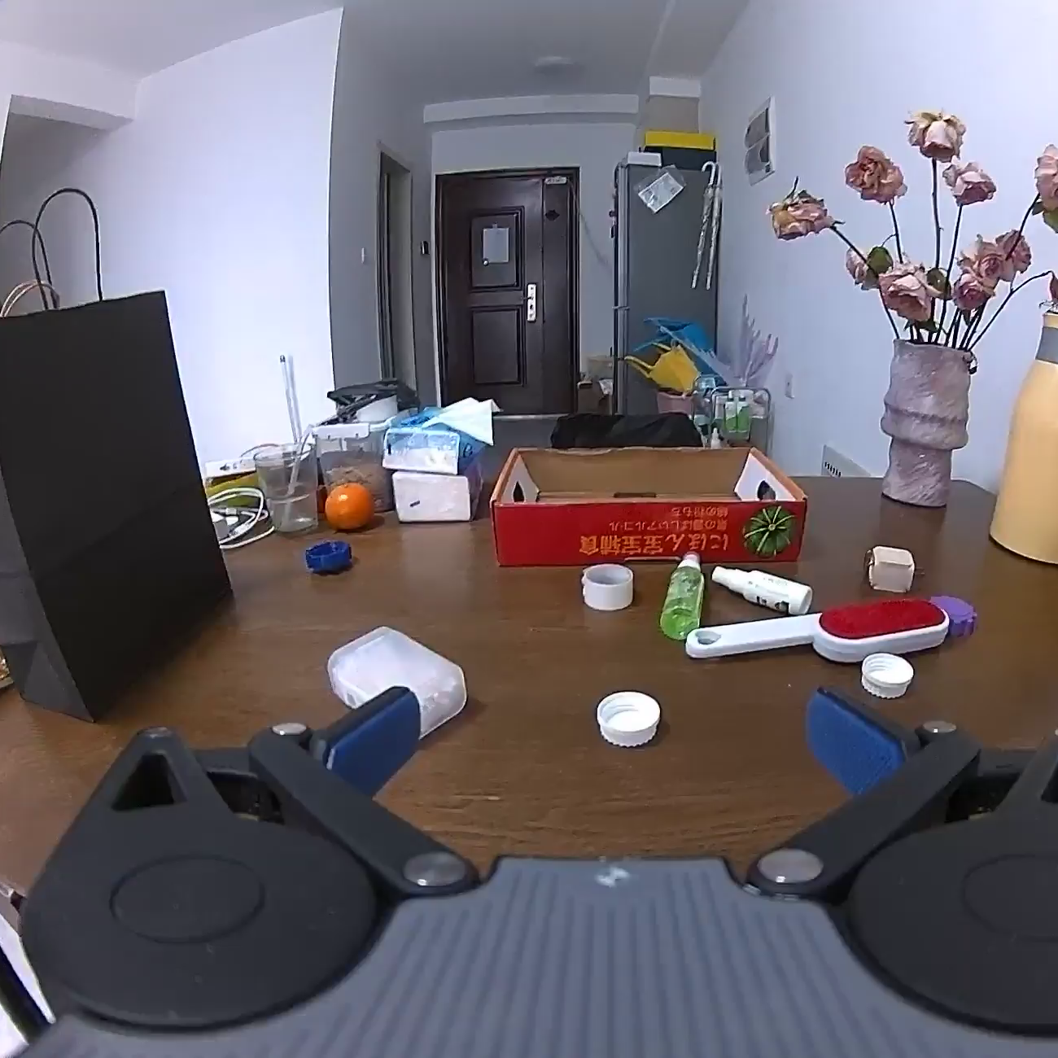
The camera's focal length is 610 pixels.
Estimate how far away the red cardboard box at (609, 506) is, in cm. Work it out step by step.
True size: about 32.8 cm
Edge pixels: (491, 508), (806, 505)
Size in the image = sqrt((806 - 491)^2 + (508 - 505)^2) = 315 px
Distance = focal length * true size / size in the image = 610 * 32.8 / 315 = 63.5 cm
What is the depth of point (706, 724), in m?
0.404
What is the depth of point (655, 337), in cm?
312.7
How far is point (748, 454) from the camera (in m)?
0.833
